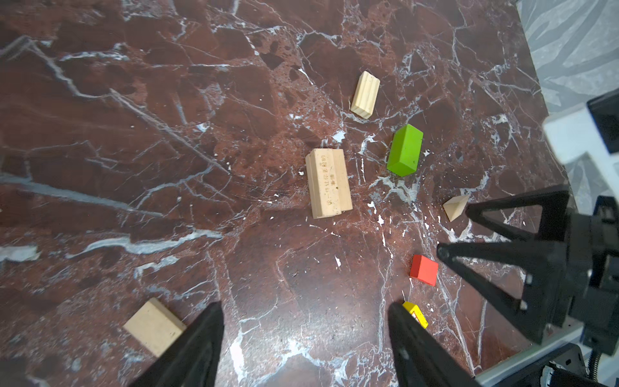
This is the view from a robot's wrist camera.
Query: How wide is the green bar at column 403, row 162 where the fingers would close on it? (Unit: cm) No need to be exact.
Result: 4 cm
Query: depth of the ridged tan block at column 366, row 93
1) 20 cm
2) 32 cm
3) 50 cm
4) 79 cm
Result: 2
